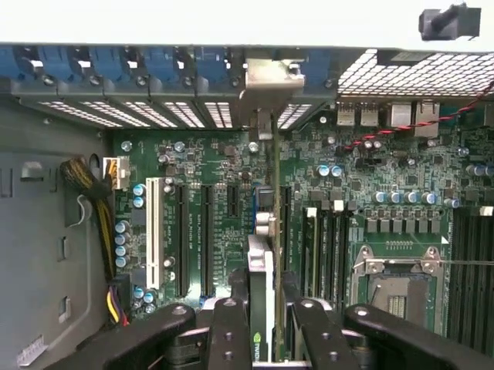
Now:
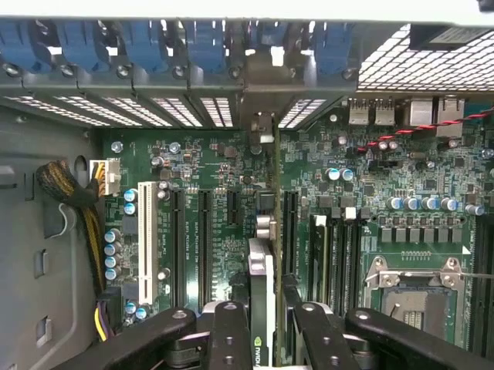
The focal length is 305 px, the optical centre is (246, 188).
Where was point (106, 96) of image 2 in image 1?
[124, 101]
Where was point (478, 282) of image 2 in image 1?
[455, 268]
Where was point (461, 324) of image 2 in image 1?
[440, 308]
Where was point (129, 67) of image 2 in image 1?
[146, 78]
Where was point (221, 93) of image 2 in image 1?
[223, 99]
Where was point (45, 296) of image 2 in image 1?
[66, 278]
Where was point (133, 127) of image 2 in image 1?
[141, 128]
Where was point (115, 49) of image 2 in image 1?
[135, 63]
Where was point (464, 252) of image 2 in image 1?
[443, 242]
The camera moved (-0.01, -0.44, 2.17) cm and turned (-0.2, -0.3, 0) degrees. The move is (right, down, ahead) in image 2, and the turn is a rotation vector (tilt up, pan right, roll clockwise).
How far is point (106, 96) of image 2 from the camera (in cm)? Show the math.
In image 1: (124, 101)
Lens distortion: small
Without the rotation = (124, 101) rotated by (0.2, 0.3, 0) degrees = (126, 100)
Shift in x = 126 - 106 = 20 px
Pixels from centre = 126 - 246 = -120 px
Depth = (focal length × move right - pixels from centre × move ahead) / shift = (305 × (-0.01) - (-120) × 2.17) / 20 = (-3.05 - (-260.4)) / 20 = 257.35 / 20 = 12.9 cm
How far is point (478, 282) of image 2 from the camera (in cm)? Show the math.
In image 1: (455, 268)
Lens distortion: small
Without the rotation = (455, 268) rotated by (0.2, 0.3, 0) degrees = (457, 267)
Shift in x = 457 - 478 = -21 px
Pixels from centre = 457 - 246 = 211 px
Depth = (focal length × move right - pixels from centre × move ahead) / shift = (305 × (-0.01) - 211 × 2.17) / (-21) = (-3.05 - 457.87) / (-21) = -460.92 / (-21) = 21.9 cm
